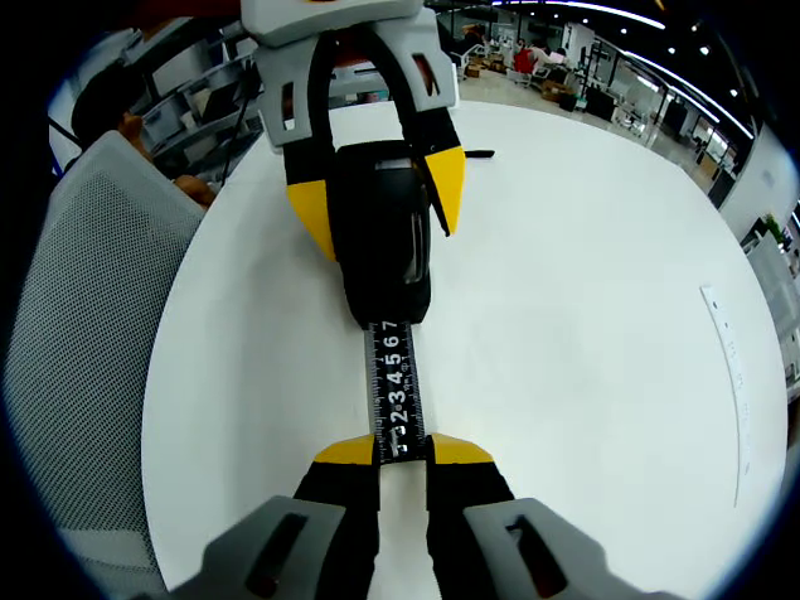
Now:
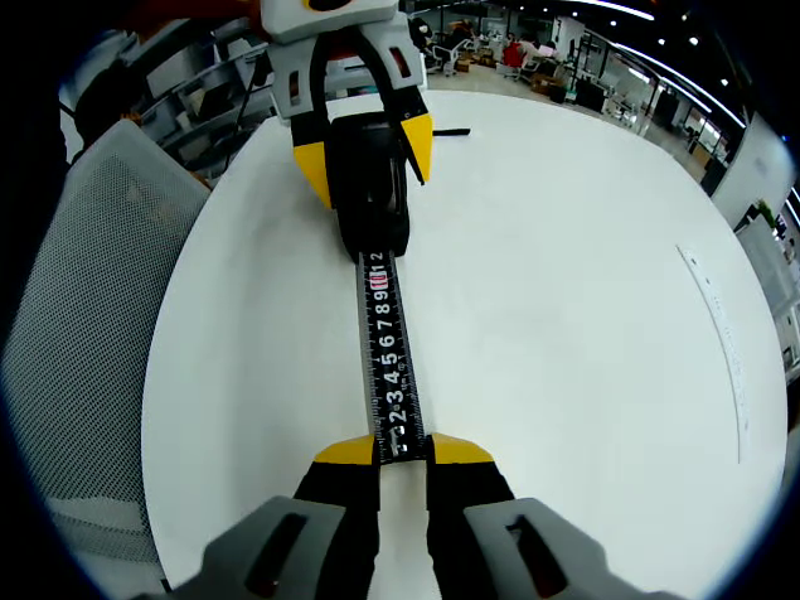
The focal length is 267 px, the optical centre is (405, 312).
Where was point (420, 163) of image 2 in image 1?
[447, 213]
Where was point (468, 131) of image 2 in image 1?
[490, 154]
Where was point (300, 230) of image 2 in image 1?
[300, 277]
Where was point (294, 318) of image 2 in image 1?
[296, 394]
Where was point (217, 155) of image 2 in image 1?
[222, 156]
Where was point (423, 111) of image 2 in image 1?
[454, 143]
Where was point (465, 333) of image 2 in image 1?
[488, 421]
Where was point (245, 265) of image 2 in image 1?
[238, 317]
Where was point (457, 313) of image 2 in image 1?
[481, 398]
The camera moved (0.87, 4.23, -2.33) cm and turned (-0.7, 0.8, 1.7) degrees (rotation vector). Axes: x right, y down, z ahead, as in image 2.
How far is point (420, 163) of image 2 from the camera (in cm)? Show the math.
Same point in image 1: (447, 213)
Lens distortion: too large to triangulate
Estimated depth ≈ 15.6 cm
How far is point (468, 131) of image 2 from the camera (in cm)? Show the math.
Same point in image 1: (490, 154)
Lens distortion: too large to triangulate
Estimated depth ≈ 26.7 cm
